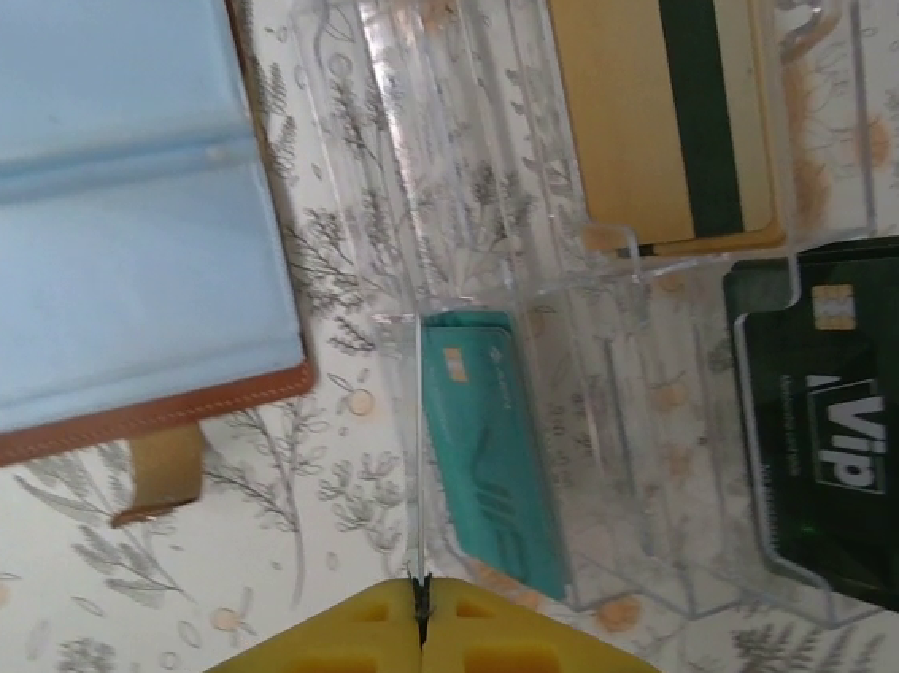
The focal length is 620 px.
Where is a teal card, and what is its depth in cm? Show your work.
Pixel: (496, 456)
Opposite edges: (456, 310), (515, 578)
Size in the image = √((515 - 456)² + (578 - 310)²) = 274 px
True size ≈ 9.0 cm
Depth = focal length × true size / size in the image = 620 × 9.0 / 274 = 20.4 cm
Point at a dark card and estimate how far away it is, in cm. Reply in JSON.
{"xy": [837, 424], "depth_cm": 15.2}
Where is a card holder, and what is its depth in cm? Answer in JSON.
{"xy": [91, 234], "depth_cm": 17.7}
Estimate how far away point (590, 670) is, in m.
0.064
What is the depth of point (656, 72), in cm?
14.2
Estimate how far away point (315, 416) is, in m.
0.213
